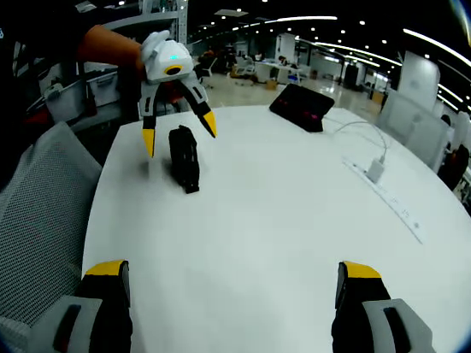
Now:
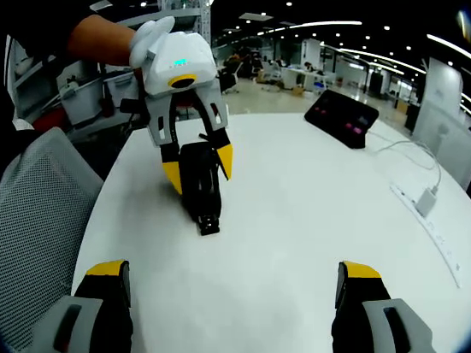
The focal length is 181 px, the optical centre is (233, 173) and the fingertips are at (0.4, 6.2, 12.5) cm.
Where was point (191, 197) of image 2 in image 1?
[177, 165]
